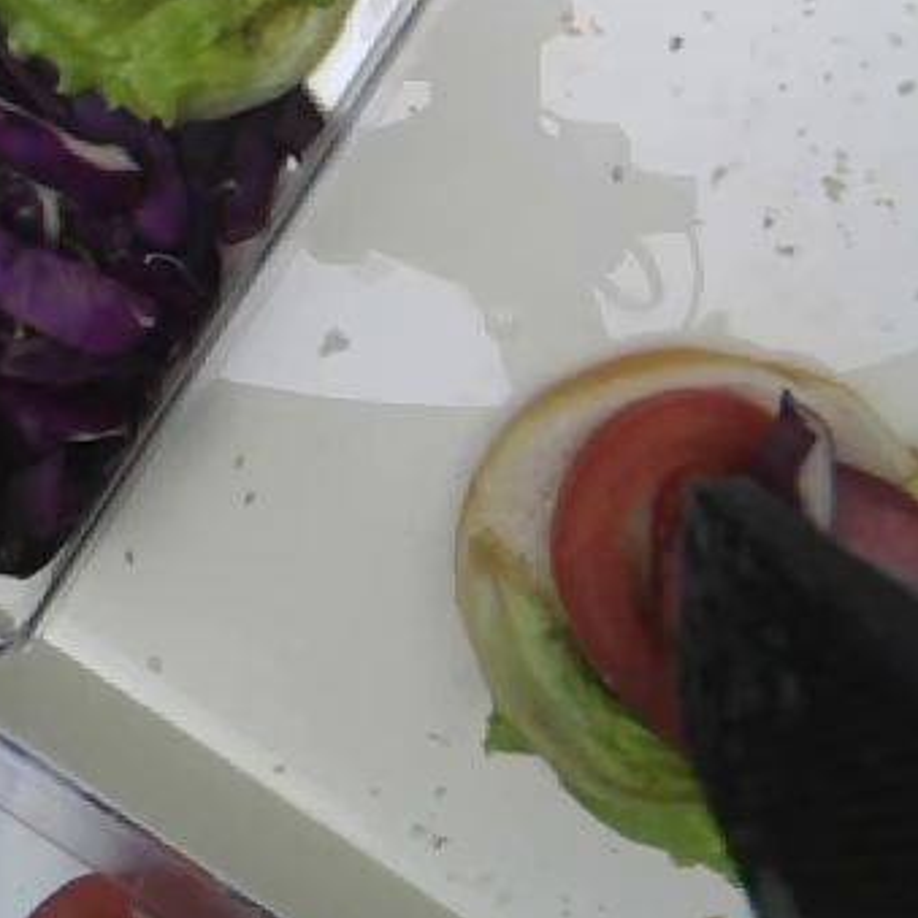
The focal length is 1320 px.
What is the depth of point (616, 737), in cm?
25.1
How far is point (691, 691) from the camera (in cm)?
11.6
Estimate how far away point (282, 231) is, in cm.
26.7
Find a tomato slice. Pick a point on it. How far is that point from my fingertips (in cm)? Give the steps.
Where the fingertips would meet: pixel (331, 578), depth ≈ 12.1 cm
Tomato slice: pixel (621, 496), depth ≈ 24.3 cm
Forward = object depth − fingertip depth = 24.3 − 12.1 = 12.2 cm
Right of the fingertips ≈ 5.4 cm
Down from the fingertips ≈ 1.3 cm
Straight-line distance = √(forward² + right² + down²) = √(12.2² + 5.4² + 1.3²) = 13.4 cm
